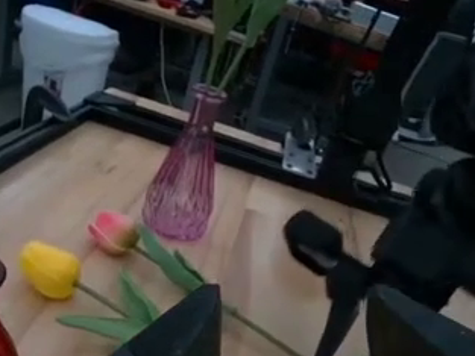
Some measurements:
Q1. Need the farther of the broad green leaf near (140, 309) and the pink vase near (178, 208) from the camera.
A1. the pink vase

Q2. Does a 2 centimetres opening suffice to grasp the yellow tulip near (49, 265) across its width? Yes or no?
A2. no

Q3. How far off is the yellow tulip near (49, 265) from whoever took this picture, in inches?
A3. 13.9 inches

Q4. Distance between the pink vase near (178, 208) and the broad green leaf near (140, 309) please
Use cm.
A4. 13.8 centimetres

